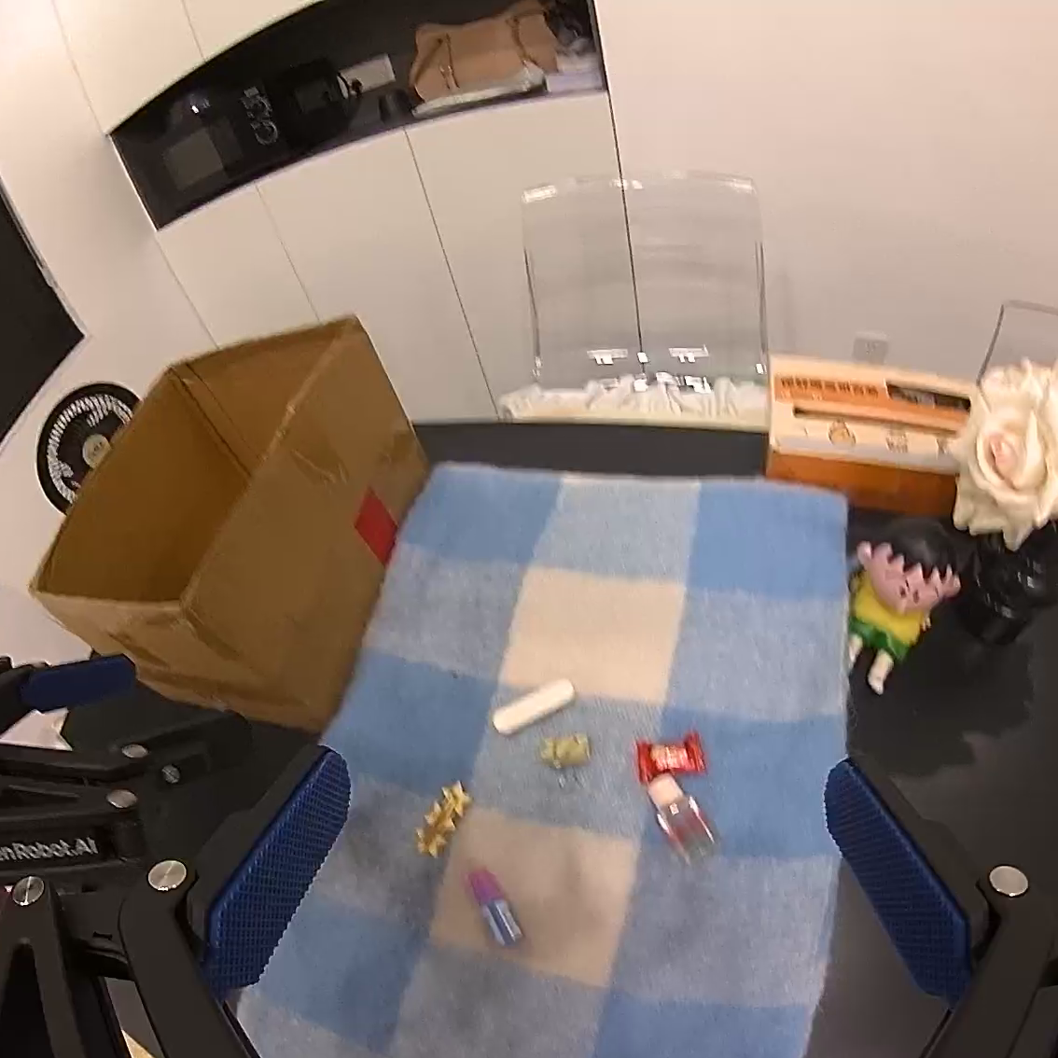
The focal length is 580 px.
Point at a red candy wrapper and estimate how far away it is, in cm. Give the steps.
Pixel: (683, 756)
Opposite edges: (636, 764), (703, 751)
Size in pixels = √((703 - 636)² + (764 - 751)²) = 68 px
Real size ≈ 4.7 cm
Depth = focal length · real size / size in pixels = 580 · 4.7 / 68 = 40.1 cm
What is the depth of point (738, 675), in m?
0.411
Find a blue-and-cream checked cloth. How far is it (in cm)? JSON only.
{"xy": [626, 1051], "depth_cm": 28.1}
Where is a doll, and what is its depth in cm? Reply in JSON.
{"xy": [906, 575], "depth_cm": 36.1}
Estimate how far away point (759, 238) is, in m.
0.854
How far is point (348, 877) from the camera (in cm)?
36.4
